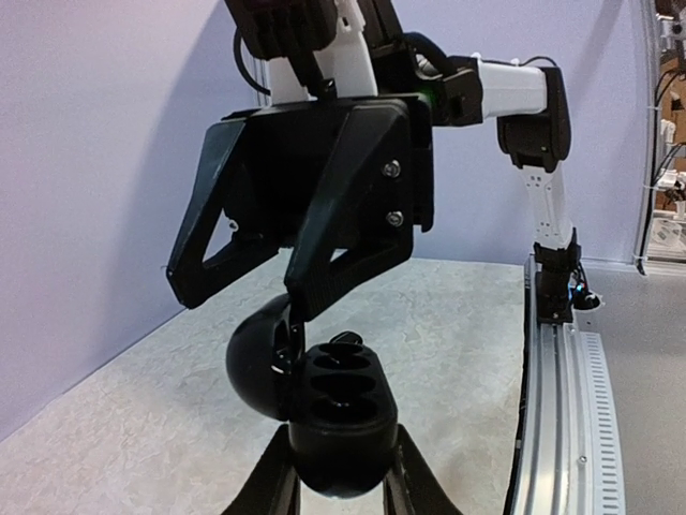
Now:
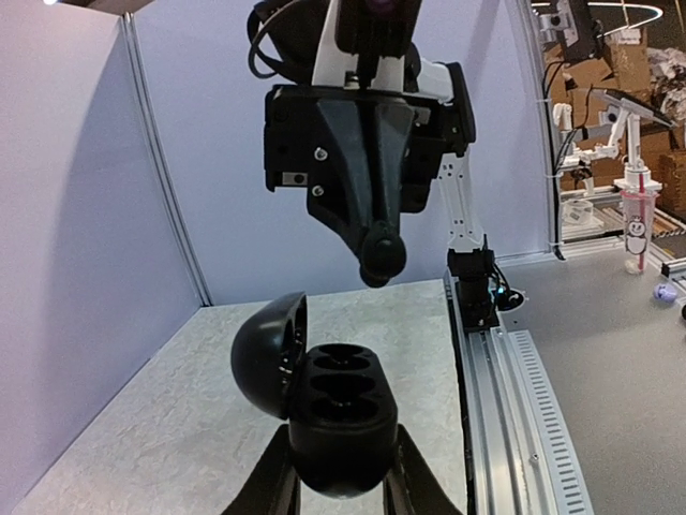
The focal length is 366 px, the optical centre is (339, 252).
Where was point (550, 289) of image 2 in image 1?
[627, 299]
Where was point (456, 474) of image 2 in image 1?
[503, 457]
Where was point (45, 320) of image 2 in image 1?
[123, 228]
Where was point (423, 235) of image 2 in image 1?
[511, 217]
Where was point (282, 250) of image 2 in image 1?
hidden
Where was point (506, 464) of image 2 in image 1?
[553, 459]
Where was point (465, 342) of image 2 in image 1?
[536, 331]
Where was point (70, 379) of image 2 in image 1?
[135, 290]
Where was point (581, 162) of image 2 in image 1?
[677, 183]
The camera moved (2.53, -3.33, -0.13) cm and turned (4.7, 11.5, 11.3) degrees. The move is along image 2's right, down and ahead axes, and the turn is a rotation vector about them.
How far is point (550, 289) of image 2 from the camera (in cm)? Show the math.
Match in image 1: (627, 299)
Lens distortion: too large to triangulate
Depth by eye ≈ 68.7 cm
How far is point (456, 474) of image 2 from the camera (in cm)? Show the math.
Match in image 1: (503, 457)
Lens distortion: too large to triangulate
Depth by eye ≈ 36.6 cm
